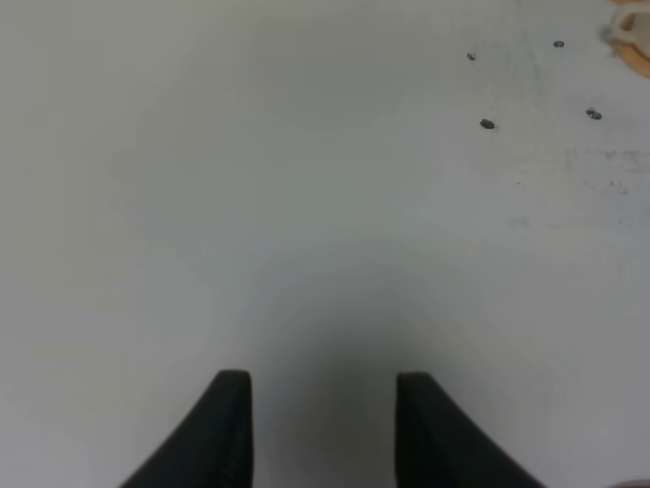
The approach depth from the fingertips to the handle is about 349 mm.
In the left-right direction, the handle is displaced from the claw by 208 mm to the right.
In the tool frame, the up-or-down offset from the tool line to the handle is 43 mm up.
